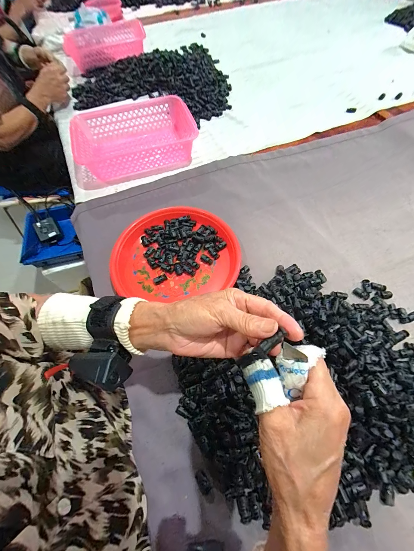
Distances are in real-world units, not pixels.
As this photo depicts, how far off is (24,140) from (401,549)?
1222 millimetres

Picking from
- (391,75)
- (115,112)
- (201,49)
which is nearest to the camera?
(115,112)

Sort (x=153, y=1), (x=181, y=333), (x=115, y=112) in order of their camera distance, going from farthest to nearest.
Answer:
(x=153, y=1)
(x=115, y=112)
(x=181, y=333)

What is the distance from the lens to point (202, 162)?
0.639 meters

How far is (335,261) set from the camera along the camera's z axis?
476 mm

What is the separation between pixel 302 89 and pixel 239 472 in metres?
1.034

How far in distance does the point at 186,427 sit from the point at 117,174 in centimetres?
60.0

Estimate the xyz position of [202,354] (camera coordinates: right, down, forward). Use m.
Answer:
(-0.005, 0.080, 0.230)

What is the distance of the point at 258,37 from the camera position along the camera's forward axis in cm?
103.7

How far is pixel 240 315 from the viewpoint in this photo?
205 millimetres

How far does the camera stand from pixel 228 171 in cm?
61.3

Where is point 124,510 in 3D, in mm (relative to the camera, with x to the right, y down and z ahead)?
(-91, 259, 253)

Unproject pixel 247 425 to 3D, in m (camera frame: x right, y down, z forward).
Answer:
(0.058, 0.215, 0.329)

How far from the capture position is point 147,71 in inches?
31.63

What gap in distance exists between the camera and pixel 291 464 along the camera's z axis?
14.9 cm

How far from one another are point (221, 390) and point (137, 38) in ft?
4.204

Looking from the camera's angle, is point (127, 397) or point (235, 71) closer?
point (127, 397)

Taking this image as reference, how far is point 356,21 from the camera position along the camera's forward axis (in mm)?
1026

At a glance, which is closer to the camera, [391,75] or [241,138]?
[241,138]

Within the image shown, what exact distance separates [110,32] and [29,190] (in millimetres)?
719

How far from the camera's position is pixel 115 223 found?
562 mm

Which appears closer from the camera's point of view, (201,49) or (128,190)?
(128,190)

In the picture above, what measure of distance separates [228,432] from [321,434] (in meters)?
0.210
